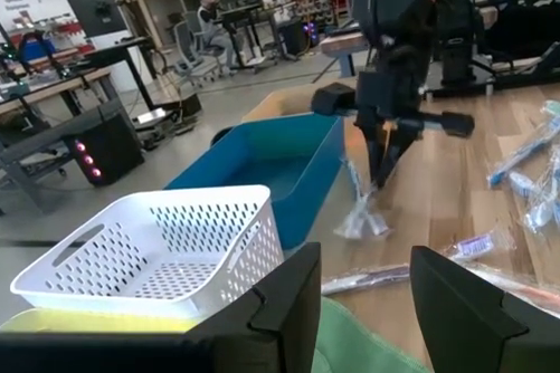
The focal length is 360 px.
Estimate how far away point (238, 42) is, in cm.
558.7
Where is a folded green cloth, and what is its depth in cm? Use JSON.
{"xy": [360, 363], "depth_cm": 26.2}
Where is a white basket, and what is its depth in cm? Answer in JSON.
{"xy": [165, 251], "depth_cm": 42.6}
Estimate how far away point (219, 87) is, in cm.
524.4
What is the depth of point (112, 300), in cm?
25.2
